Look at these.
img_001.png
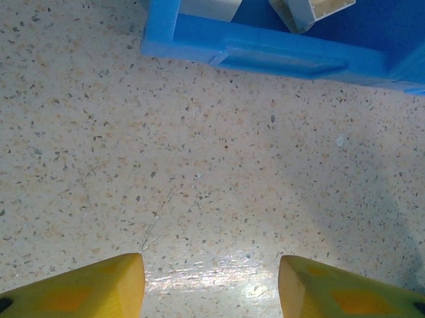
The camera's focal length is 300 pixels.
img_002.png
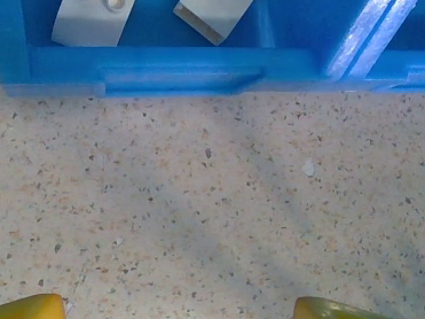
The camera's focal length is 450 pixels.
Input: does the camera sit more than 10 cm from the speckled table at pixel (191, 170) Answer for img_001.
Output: Yes
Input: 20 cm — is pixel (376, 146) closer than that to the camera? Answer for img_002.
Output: No
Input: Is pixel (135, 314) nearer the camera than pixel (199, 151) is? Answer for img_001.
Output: Yes
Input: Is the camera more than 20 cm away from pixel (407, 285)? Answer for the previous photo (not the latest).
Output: Yes
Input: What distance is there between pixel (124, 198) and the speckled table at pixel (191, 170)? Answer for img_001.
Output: 4.8 cm
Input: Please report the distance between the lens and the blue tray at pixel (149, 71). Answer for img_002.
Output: 18.6 cm
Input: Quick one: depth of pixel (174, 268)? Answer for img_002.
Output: 24.1 cm
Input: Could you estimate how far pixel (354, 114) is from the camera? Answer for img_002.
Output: 28.5 cm
